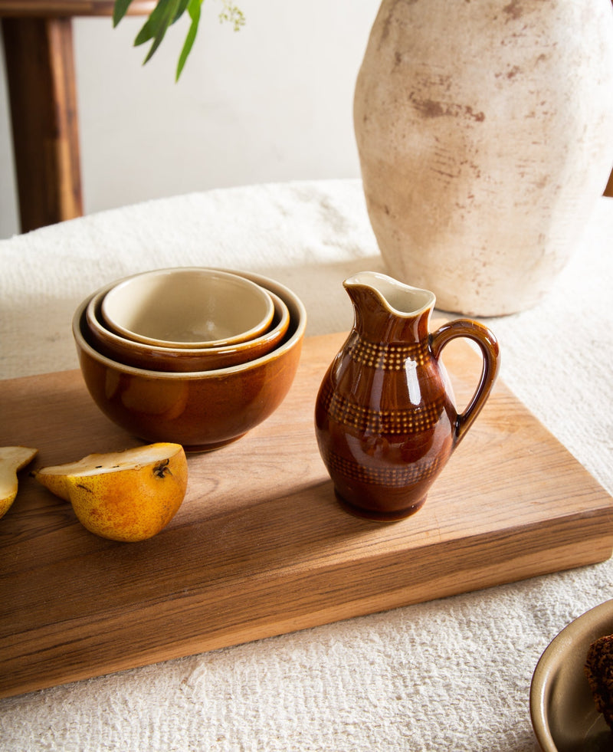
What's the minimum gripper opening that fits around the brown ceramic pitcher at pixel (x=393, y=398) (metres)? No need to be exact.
The real-world width of the brown ceramic pitcher at pixel (x=393, y=398) is close to 0.09 metres.
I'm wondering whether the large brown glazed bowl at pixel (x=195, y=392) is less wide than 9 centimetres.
no
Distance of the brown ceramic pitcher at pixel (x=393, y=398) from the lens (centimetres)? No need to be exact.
In this image, the depth of the brown ceramic pitcher at pixel (x=393, y=398) is roughly 66 centimetres.
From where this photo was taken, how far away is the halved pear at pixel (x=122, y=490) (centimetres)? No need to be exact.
The camera sees the halved pear at pixel (x=122, y=490) at a depth of 65 centimetres.
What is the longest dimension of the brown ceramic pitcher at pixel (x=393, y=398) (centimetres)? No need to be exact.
Based on the photo, the length of the brown ceramic pitcher at pixel (x=393, y=398) is estimated at 13 centimetres.
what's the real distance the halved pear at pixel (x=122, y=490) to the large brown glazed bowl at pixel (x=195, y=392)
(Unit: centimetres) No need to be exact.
The distance separating the halved pear at pixel (x=122, y=490) and the large brown glazed bowl at pixel (x=195, y=392) is roughly 8 centimetres.
